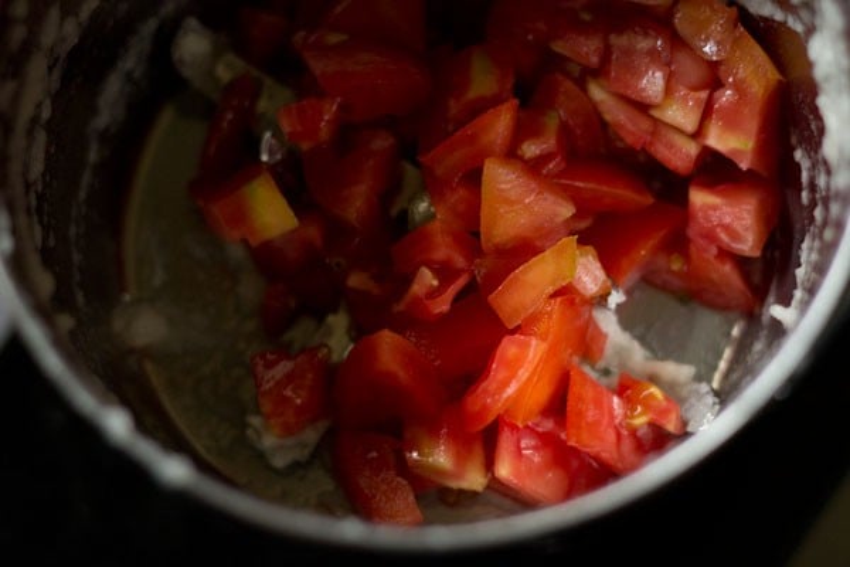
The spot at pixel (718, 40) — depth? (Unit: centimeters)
39.8 cm.
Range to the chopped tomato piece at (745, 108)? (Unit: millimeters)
398 mm.
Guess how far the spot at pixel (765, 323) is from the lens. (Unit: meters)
0.406 m.
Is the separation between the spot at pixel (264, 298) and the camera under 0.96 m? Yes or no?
Yes.
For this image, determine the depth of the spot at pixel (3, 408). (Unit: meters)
0.402 m.
